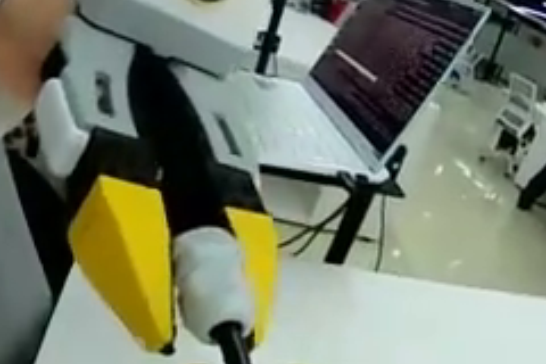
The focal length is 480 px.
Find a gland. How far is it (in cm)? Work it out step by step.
Location: (208, 280)
Edge pixels: (175, 290), (247, 281)
Apparent size = sqrt((247 - 175)^2 + (290 - 281)^2) = 73 px
Real size ≈ 1.9 cm
Depth = focal length * real size / apparent size = 480 * 1.9 / 73 = 12.5 cm
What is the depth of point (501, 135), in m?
4.415
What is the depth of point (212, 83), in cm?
21.4
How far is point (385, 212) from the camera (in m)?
2.756
